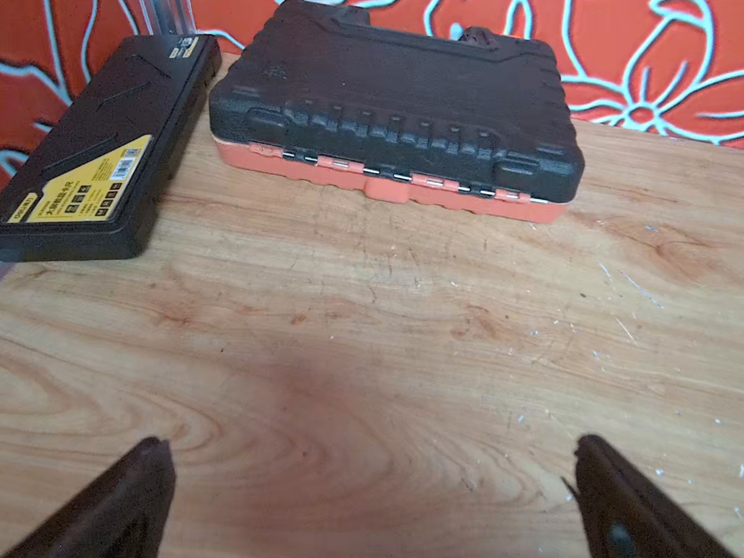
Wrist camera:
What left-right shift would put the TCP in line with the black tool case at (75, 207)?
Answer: left: 7.2 inches
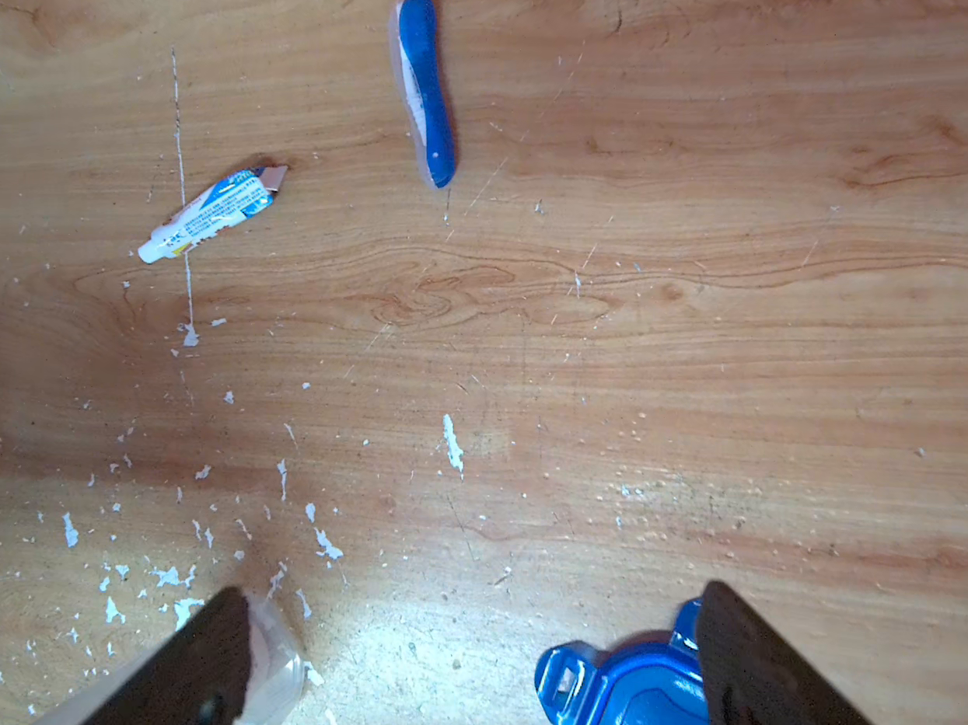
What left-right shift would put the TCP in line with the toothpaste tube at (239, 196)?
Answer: left: 5.1 inches
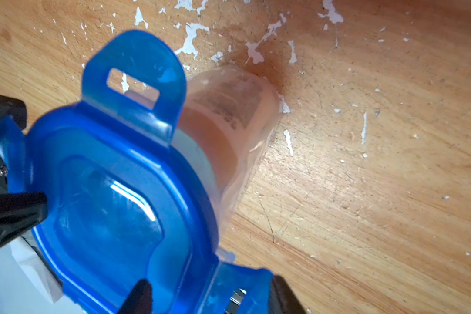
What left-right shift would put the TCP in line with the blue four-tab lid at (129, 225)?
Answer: left: 1.2 inches
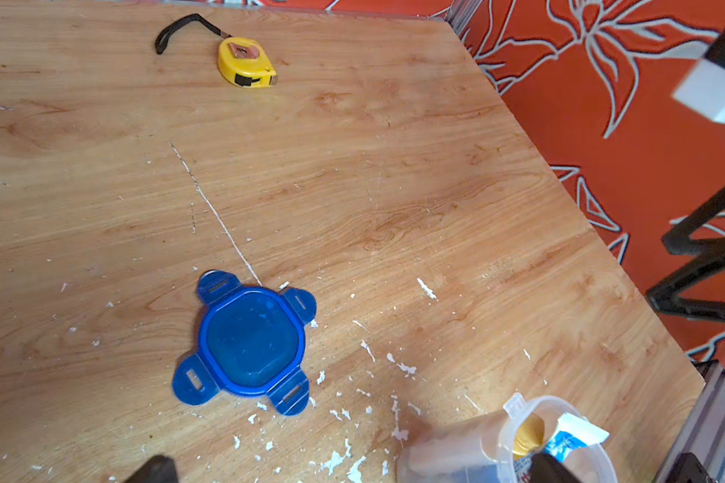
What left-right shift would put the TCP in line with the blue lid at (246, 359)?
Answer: left: 3.3 inches
